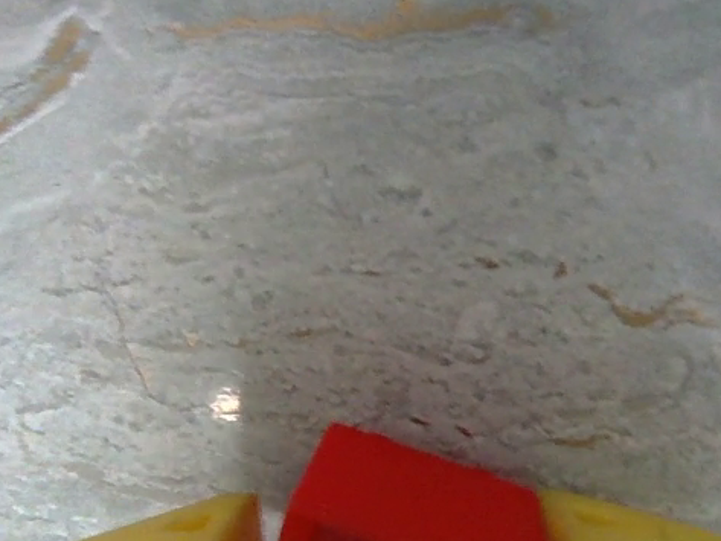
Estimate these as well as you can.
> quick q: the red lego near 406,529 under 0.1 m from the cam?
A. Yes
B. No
A. Yes
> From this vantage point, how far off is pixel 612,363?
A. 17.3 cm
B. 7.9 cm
B. 7.9 cm
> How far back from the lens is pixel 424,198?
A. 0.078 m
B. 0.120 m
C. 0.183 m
A. 0.078 m
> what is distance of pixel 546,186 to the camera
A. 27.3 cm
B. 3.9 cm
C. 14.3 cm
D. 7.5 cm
D. 7.5 cm
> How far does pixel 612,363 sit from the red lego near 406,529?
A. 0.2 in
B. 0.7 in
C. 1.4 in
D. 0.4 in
C. 1.4 in
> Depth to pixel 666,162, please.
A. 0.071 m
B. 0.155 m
A. 0.071 m
